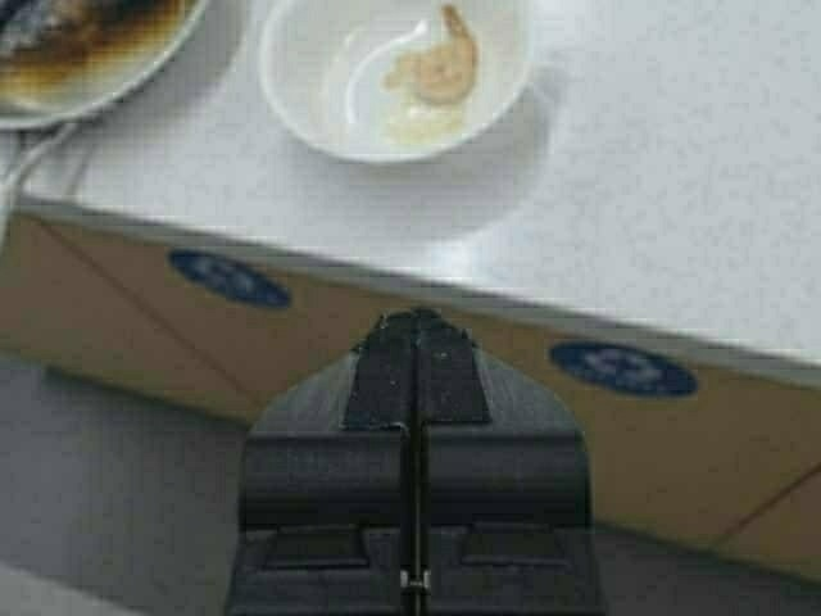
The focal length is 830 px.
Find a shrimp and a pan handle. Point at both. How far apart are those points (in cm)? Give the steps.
Shrimp: at (440, 73), depth ≈ 43.2 cm
Pan handle: at (27, 159), depth ≈ 44.3 cm
Offset across the image ≈ 22.7 cm
Depth offset = 44.3 - 43.2 = 1.1 cm
Total distance = √(offset across the image² + depth offset²) = √(22.7² + 1.1²) = 22.7 cm
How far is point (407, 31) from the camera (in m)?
0.435
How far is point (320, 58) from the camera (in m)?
0.457
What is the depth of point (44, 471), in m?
1.335
